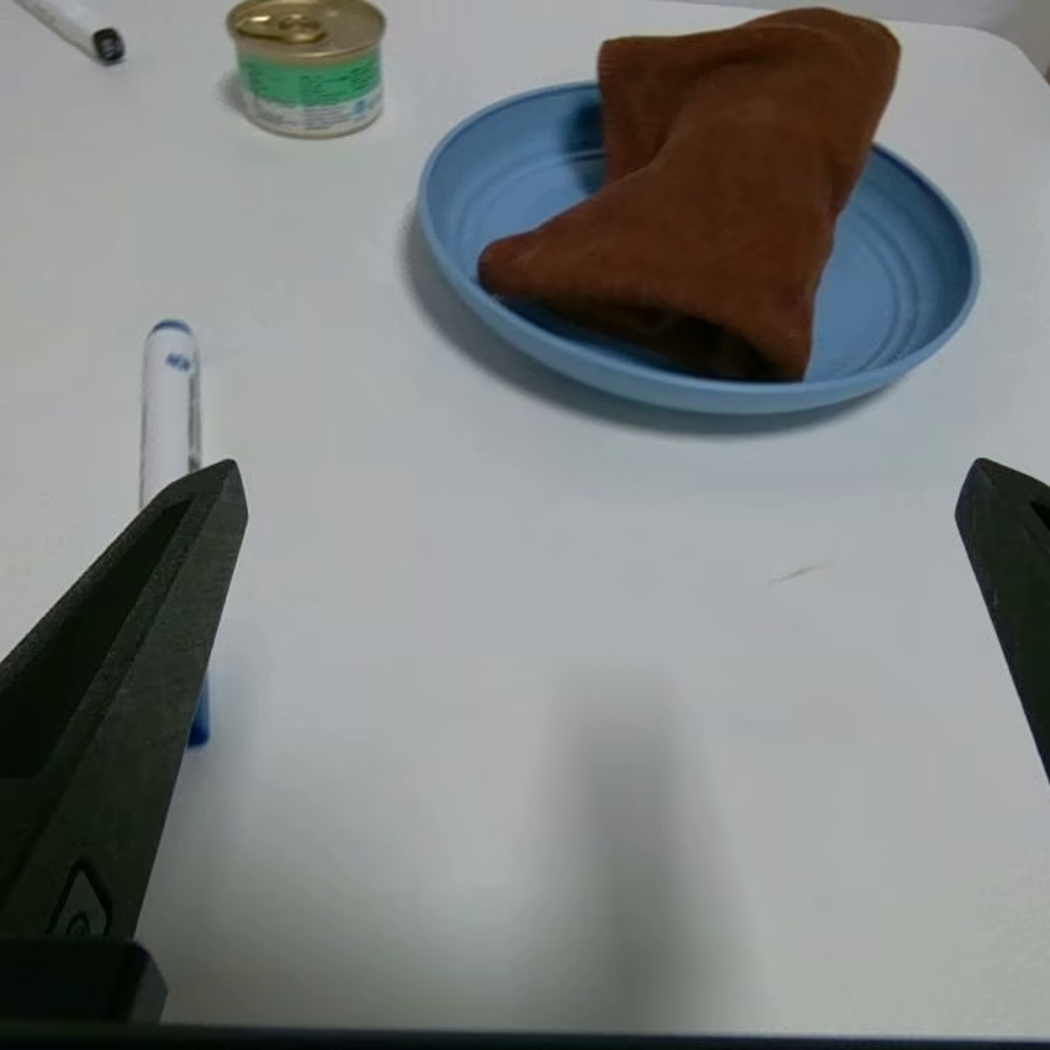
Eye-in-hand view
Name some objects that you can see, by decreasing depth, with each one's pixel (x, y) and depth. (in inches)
tin can: [308, 67], 15.1 in
blue plate: [900, 277], 14.1 in
brown cloth: [734, 158], 12.3 in
white marker: [169, 432], 10.7 in

